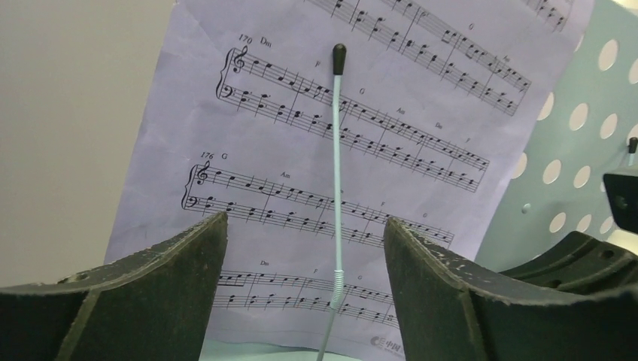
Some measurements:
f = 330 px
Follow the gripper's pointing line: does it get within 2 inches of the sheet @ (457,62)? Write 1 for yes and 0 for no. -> 0
